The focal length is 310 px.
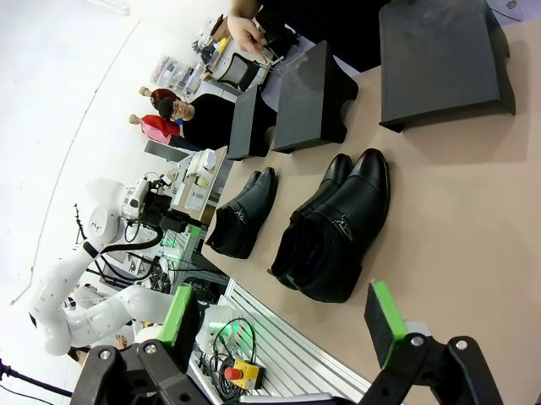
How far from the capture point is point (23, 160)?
12.180ft

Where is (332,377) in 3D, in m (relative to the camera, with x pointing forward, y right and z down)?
(0.593, 0.135, 0.371)

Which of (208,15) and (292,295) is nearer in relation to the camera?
(292,295)

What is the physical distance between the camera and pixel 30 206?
385.1 cm

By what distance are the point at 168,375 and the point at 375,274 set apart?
0.403m

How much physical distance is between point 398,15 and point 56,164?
206.86 inches

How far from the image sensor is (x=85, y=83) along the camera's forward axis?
4.241 metres

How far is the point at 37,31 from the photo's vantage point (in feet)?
11.582

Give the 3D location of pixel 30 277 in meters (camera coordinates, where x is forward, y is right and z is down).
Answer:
(3.824, -3.973, 1.124)

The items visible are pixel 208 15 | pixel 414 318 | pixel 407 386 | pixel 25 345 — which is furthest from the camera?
pixel 208 15

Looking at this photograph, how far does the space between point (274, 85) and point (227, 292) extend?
4.054 m

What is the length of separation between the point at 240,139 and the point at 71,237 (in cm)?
467.3

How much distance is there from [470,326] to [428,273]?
0.320 feet

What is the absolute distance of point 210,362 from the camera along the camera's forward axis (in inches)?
40.51

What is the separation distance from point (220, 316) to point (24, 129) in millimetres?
4928

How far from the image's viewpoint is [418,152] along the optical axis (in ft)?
1.470

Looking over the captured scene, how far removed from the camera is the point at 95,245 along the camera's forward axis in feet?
2.356

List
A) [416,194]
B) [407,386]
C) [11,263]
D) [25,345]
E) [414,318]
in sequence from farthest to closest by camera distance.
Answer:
[11,263], [25,345], [416,194], [414,318], [407,386]

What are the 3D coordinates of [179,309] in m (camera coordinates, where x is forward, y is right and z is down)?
(0.139, -0.045, 0.049)

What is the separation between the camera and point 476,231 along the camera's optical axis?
1.055 ft

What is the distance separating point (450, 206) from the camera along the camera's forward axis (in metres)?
0.367

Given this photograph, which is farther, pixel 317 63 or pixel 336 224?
pixel 317 63
